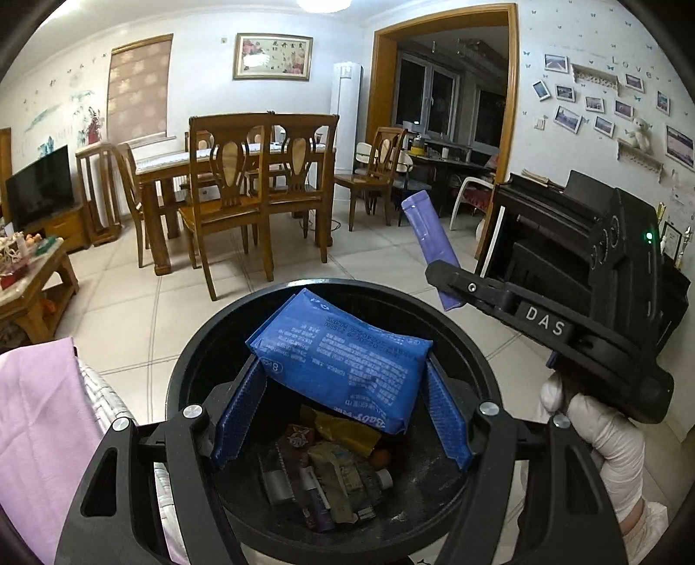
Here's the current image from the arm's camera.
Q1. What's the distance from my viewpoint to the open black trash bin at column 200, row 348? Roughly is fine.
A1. 0.22 meters.

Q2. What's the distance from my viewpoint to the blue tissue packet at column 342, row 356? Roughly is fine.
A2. 0.11 meters.

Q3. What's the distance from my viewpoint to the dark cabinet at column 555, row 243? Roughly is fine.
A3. 1.42 meters.

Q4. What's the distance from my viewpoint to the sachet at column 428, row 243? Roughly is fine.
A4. 0.21 meters.

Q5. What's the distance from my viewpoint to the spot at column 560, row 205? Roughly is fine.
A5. 1.12 meters.

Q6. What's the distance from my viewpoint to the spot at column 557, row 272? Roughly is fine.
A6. 1.12 meters.

